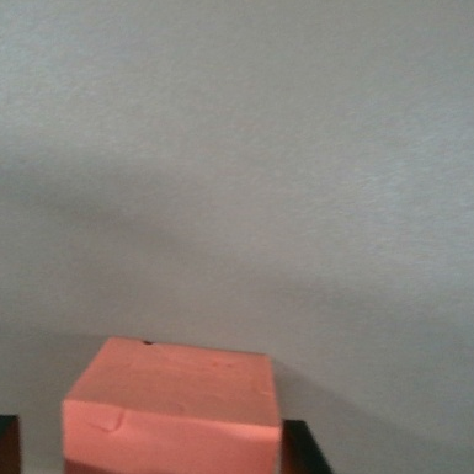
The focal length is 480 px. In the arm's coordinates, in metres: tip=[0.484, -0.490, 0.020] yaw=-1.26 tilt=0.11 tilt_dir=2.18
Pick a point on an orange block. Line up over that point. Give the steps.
Orange block: at (166, 454)
Spot straight below the gripper: (151, 449)
Error right in the image ≈ 0.010 m
Error up in the image ≈ 0.016 m
Image right, in the arm's axes = (cos(yaw), sin(yaw)) = (cos(-1.26), sin(-1.26)) = (0.306, -0.952)
Image up, in the arm's axes = (-sin(yaw), cos(yaw)) = (0.952, 0.306)
Move = error right × image right + error up × image up = 0.010 × (0.306, -0.952) + 0.016 × (0.952, 0.306) = (0.018, -0.005) m
Target = tip + move = (0.484, -0.490) + (0.018, -0.005) = (0.502, -0.495) m
Length of the move = √(0.018² + (-0.005)²) = 0.019 m
Lined up to begin with (within 0.02 m)? 0.019 < 0.02, so yes
